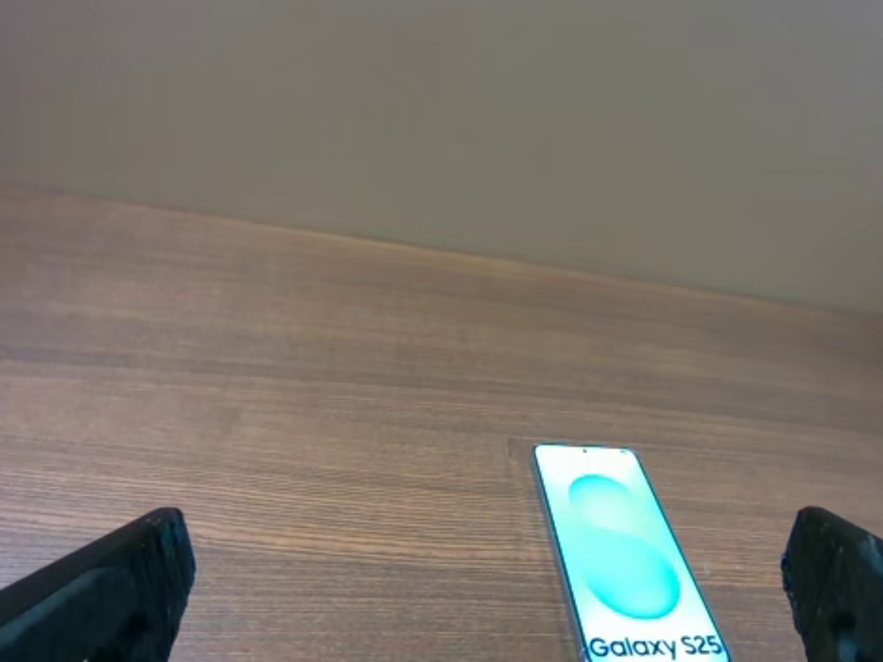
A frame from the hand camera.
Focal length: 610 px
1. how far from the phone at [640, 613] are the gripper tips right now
My estimate: 9.4 in.
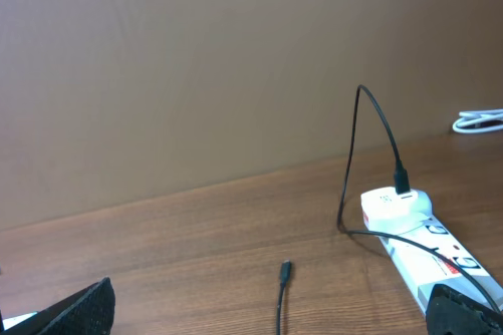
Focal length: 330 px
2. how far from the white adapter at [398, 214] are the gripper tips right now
My estimate: 10.7 in.
